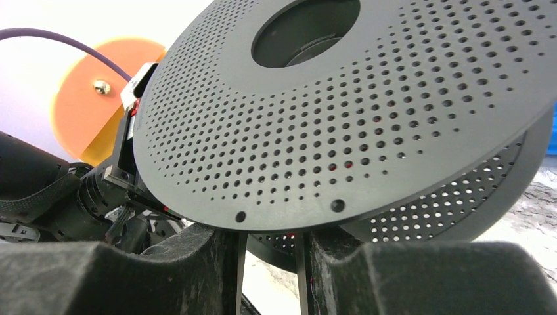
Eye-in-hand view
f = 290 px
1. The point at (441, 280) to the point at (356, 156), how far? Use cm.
5.0cm.
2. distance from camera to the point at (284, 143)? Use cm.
9.4cm.
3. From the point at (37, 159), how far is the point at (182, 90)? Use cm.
16.0cm.
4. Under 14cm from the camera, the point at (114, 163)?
No.
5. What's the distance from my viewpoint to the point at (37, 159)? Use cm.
21.6cm.
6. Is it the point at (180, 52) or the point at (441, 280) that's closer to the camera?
The point at (441, 280).
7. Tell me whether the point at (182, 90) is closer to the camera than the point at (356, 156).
No.
